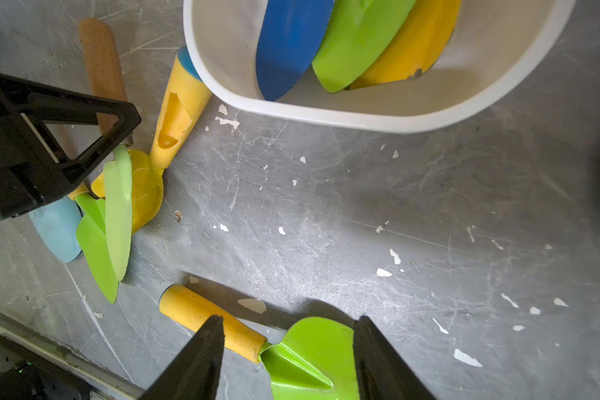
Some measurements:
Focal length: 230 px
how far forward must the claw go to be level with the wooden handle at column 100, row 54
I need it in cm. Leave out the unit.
13.8
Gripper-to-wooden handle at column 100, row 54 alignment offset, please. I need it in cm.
left 14.0, up 10.1
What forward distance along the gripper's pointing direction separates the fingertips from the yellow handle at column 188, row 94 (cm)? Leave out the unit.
9.5
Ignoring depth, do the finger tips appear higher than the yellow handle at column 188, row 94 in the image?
no
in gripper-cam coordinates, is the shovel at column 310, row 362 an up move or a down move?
down
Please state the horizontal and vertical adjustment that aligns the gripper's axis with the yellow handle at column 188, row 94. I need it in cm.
left 6.1, up 7.8
